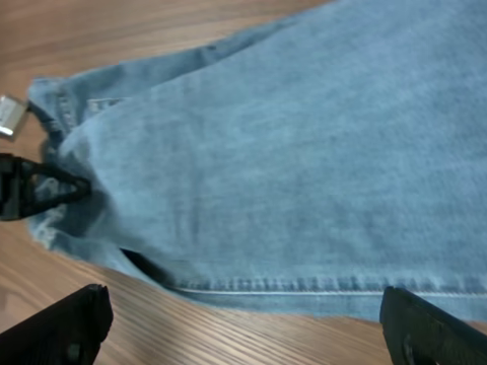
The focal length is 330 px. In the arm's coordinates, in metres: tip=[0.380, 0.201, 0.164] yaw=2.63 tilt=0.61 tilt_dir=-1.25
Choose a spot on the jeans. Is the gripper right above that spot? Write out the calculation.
Jeans: at (315, 156)
Where the gripper would land: (349, 223)
Gap right in the image ≈ -0.025 m
Gap up in the image ≈ 0.049 m
Image right, in the arm's axes = (cos(yaw), sin(yaw)) = (cos(2.63), sin(2.63)) = (-0.872, 0.490)
Image up, in the arm's axes = (-sin(yaw), cos(yaw)) = (-0.490, -0.872)
Move = gap right · image right + gap up · image up = -0.025 · (-0.872, 0.490) + 0.049 · (-0.490, -0.872) = (-0.002, -0.055) m
Goal = tip + move = (0.380, 0.201) + (-0.002, -0.055) = (0.378, 0.146) m
Distance to move = √((-0.002)² + (-0.055)²) = 0.055 m
Lined up (within 0.02 m)? 0.055 ≥ 0.02, so no
